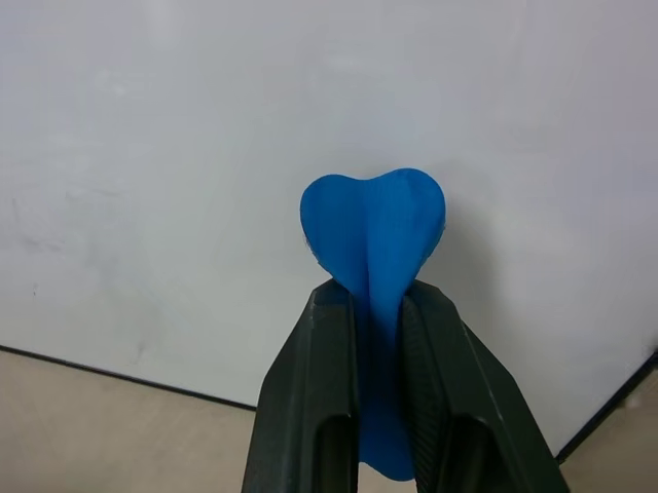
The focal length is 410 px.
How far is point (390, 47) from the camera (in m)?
0.098
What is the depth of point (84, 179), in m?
0.140
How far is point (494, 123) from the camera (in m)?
0.103
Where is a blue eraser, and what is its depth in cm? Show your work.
Location: (376, 231)
Opposite edges: (373, 178), (373, 466)
Apparent span = 466 - 178 = 288 px
True span ≈ 6.3 cm
Distance from the camera = focal length × true span / apparent span = 410 × 6.3 / 288 = 9.0 cm
